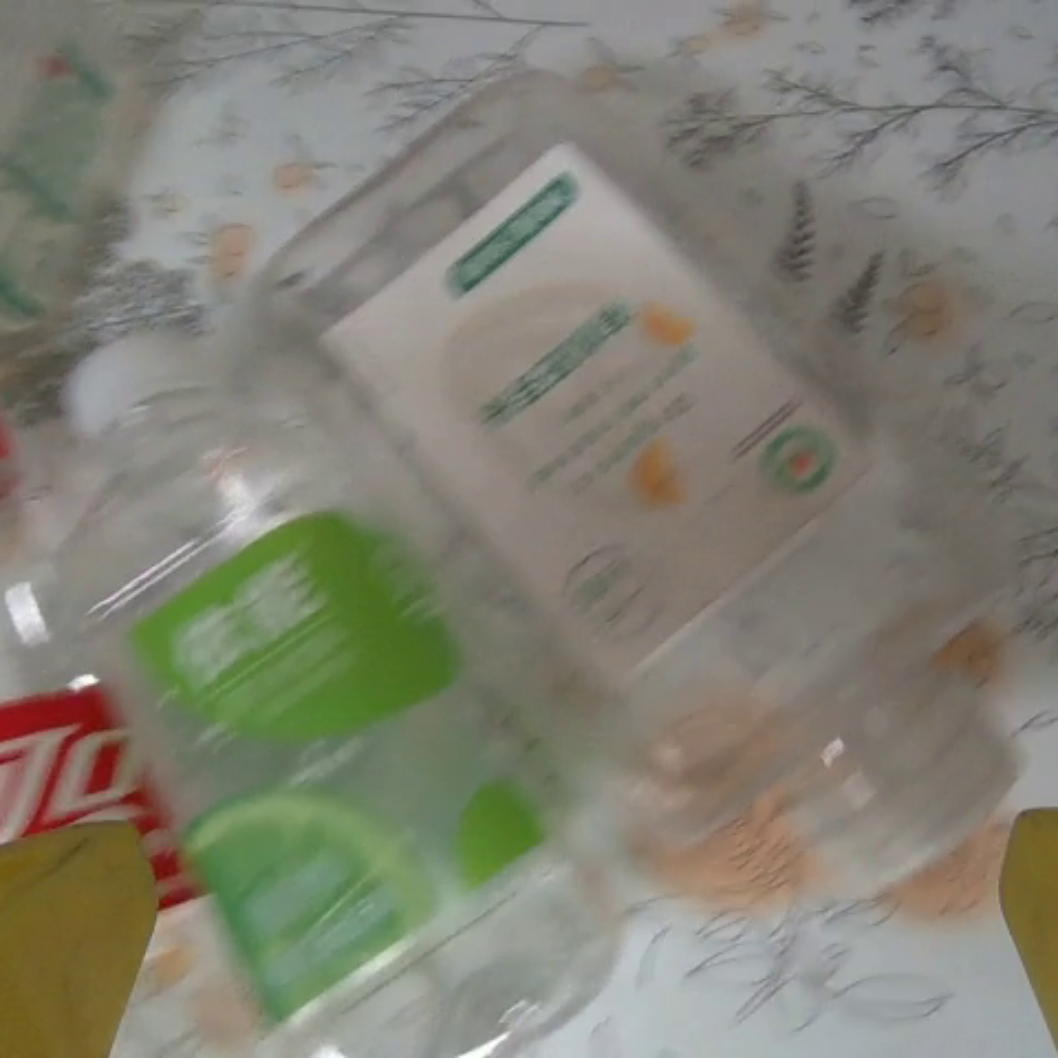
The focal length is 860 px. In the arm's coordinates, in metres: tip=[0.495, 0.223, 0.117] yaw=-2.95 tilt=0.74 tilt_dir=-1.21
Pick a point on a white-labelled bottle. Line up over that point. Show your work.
White-labelled bottle: at (605, 419)
Where the gripper would land: (644, 817)
Gap right in the picture ≈ 0.000 m
Gap up in the picture ≈ 0.069 m
Picture right, in the arm's axes = (cos(yaw), sin(yaw)) = (cos(-2.95), sin(-2.95)) = (-0.982, -0.190)
Picture up, in the arm's axes = (-sin(yaw), cos(yaw)) = (0.190, -0.982)
Move = gap right × picture right + gap up × picture up = 0.000 × (-0.982, -0.190) + 0.069 × (0.190, -0.982) = (0.013, -0.068) m
New position = tip + move = (0.495, 0.223) + (0.013, -0.068) = (0.508, 0.155) m
Distance to move = √(0.013² + (-0.068)²) = 0.069 m
Lined up before moving (within 0.02 m)? 0.069 ≥ 0.02, so no
